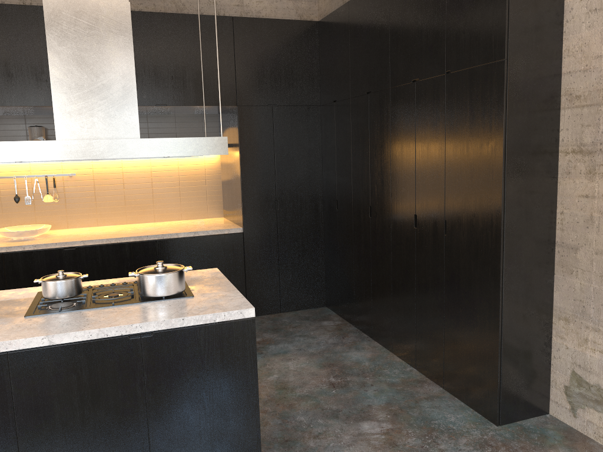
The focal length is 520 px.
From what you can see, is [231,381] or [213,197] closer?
[231,381]

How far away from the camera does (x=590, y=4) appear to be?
2.82 meters

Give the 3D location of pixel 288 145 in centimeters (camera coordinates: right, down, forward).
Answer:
(-13, -84, 539)

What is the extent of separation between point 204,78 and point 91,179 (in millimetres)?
1787

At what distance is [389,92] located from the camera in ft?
13.5

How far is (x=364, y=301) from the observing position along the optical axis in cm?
483

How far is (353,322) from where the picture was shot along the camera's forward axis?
5107mm

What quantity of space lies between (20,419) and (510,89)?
116 inches

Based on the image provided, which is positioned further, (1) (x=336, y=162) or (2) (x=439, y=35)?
(1) (x=336, y=162)

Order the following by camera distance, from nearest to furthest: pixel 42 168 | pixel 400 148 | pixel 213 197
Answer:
pixel 400 148
pixel 42 168
pixel 213 197

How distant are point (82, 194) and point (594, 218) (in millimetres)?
4929

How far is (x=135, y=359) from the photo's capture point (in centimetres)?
240

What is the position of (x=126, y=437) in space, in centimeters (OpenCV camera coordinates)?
(-81, 99, 243)

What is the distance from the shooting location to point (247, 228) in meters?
5.35

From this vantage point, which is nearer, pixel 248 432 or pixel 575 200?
pixel 248 432

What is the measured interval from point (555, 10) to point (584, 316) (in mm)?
1755

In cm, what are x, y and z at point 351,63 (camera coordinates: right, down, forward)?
(45, -146, 469)

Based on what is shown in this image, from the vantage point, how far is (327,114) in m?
5.30

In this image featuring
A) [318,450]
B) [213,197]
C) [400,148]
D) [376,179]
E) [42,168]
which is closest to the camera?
[318,450]

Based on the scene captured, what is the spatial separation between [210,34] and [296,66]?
2.96ft

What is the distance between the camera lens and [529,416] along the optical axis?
129 inches

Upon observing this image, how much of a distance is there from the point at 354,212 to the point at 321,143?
101cm

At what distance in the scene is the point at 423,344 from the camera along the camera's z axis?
3.92m
